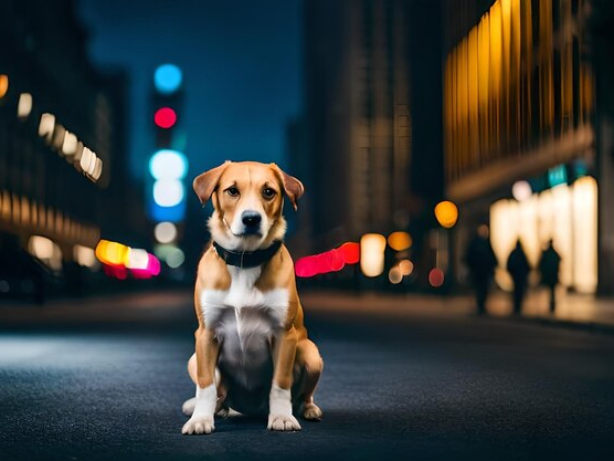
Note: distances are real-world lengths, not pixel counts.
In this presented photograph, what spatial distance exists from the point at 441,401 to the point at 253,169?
10.7ft

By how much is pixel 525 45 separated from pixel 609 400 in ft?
125

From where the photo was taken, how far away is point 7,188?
67.0 metres

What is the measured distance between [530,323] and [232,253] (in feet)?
53.2

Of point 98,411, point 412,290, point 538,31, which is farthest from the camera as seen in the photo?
point 412,290

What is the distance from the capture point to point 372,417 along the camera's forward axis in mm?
7614

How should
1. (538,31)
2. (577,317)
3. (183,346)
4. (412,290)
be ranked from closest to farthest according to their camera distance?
(183,346)
(577,317)
(538,31)
(412,290)

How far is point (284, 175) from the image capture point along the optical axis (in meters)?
6.40

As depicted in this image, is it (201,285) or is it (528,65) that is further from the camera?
(528,65)

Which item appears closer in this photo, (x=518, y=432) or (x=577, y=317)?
(x=518, y=432)

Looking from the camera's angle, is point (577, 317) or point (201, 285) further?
point (577, 317)

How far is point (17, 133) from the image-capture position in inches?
2763

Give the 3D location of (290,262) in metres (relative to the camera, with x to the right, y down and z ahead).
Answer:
(-0.10, 0.20, 6.52)

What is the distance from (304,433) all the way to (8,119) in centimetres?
6386

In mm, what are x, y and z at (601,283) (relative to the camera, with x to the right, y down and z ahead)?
(9390, 1691, 34103)

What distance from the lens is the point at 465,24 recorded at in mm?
57196

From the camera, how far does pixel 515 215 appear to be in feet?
162

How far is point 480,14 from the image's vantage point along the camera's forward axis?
5304 cm

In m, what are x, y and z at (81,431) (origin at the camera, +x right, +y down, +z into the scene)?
(-1.46, 1.30, 6.92)

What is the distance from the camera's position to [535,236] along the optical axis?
46.4 meters

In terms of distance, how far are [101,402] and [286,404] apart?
2497 mm

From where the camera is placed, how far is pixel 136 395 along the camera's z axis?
906 cm

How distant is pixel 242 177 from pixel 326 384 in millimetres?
4239
